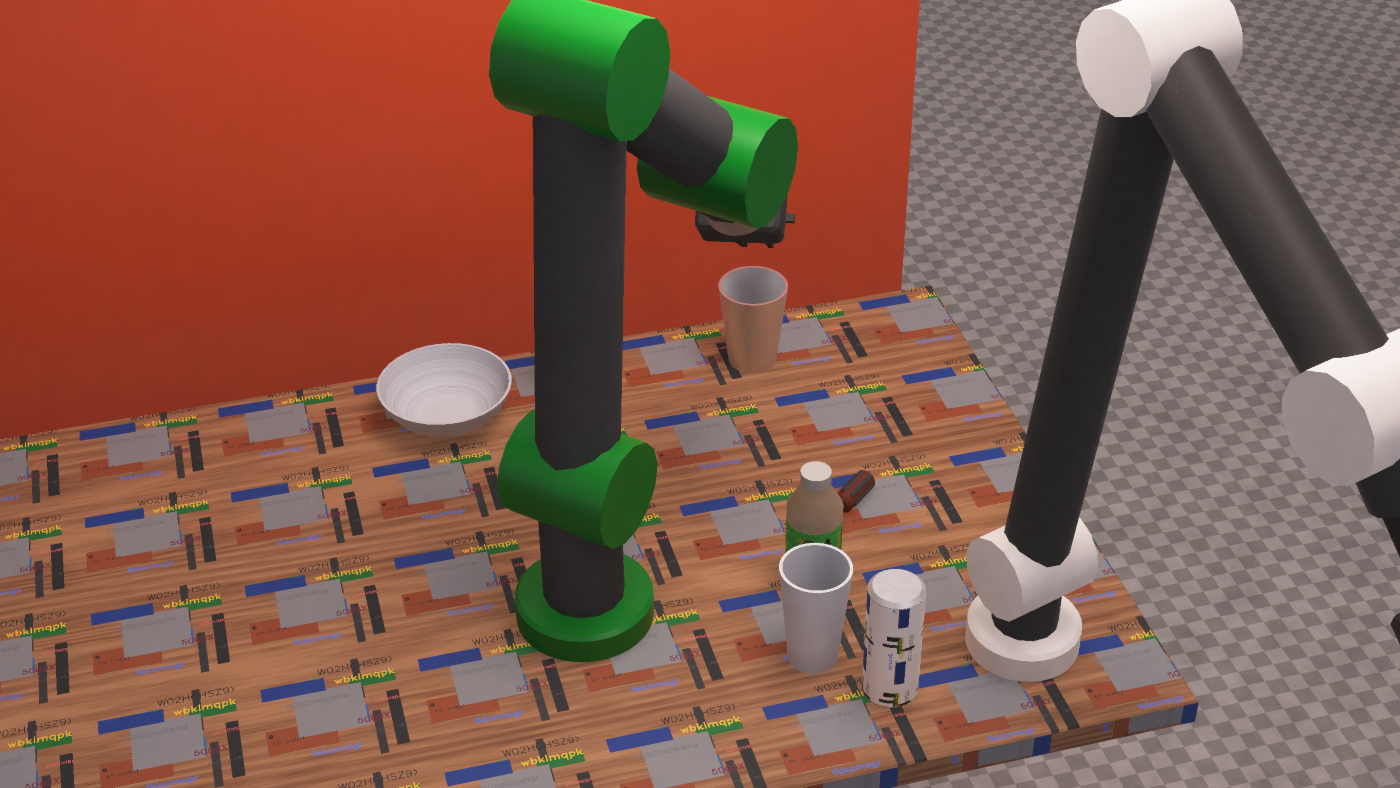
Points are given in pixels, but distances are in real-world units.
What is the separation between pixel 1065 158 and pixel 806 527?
241.0 centimetres

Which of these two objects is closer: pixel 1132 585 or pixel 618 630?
pixel 618 630

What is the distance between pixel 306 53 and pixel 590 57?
68.1 centimetres

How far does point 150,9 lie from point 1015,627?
3.556ft

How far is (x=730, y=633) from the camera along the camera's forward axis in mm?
2033

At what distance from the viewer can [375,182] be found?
2.358 metres

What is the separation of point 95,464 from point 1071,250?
1.117m

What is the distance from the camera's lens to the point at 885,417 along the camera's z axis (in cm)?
230.1

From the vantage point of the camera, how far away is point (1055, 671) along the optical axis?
77.69 inches

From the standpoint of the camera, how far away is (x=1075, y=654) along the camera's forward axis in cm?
198.8

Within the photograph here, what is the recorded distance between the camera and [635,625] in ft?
6.561

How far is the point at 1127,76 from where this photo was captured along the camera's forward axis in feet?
5.031

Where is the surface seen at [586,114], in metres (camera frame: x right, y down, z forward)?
(-0.091, -0.225, 1.677)

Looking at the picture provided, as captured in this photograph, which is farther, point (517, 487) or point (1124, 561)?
point (1124, 561)

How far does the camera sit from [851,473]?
7.300 ft

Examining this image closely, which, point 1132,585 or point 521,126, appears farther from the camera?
point 1132,585

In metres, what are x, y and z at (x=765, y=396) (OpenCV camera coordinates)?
(0.073, 0.003, 2.332)
